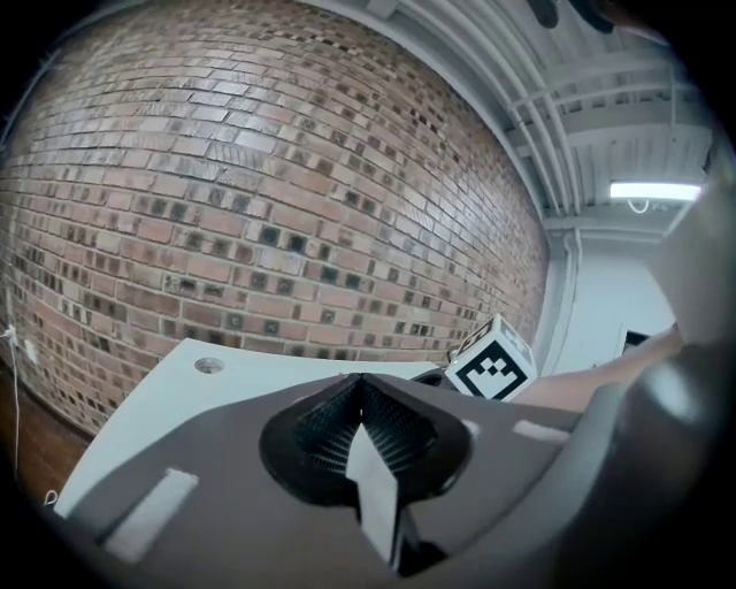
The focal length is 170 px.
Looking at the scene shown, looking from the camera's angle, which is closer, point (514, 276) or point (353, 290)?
point (353, 290)

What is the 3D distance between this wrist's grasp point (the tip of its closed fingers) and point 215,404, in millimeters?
265

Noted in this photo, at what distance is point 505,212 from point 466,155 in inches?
21.53

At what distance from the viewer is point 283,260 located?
44.0cm

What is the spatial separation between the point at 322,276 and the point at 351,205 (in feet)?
0.769

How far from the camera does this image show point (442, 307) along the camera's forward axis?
74.5 cm

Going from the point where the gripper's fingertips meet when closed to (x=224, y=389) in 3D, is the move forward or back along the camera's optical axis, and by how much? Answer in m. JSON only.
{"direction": "forward", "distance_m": 0.117}

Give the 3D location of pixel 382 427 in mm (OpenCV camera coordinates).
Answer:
(12, 73, 79)

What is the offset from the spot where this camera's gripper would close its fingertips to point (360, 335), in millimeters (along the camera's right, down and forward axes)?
(-9, 95, 467)

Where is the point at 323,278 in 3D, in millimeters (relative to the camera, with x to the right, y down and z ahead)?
(-107, -37, 496)

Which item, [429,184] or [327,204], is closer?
[327,204]

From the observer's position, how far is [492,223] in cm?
88.1

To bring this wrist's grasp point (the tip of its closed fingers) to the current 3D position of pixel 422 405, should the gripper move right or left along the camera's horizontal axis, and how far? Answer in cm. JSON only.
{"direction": "right", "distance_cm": 1.7}

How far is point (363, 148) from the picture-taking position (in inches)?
18.99

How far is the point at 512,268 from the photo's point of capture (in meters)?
1.095

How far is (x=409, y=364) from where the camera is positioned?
59.5 centimetres

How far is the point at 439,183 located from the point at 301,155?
0.566 m

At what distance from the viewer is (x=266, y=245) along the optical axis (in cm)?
41.5

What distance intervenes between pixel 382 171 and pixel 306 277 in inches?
17.13

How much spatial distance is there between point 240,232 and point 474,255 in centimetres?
100.2

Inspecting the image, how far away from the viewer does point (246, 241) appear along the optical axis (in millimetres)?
392

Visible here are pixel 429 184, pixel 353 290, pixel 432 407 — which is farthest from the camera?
pixel 429 184

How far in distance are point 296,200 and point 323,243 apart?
0.141 m

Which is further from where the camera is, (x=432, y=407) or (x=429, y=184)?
(x=429, y=184)

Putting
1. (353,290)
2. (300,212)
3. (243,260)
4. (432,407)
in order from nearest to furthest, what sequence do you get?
(432,407) < (243,260) < (300,212) < (353,290)

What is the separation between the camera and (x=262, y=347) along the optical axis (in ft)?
1.459

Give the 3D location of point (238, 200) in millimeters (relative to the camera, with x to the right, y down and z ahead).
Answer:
(-314, -234, 364)
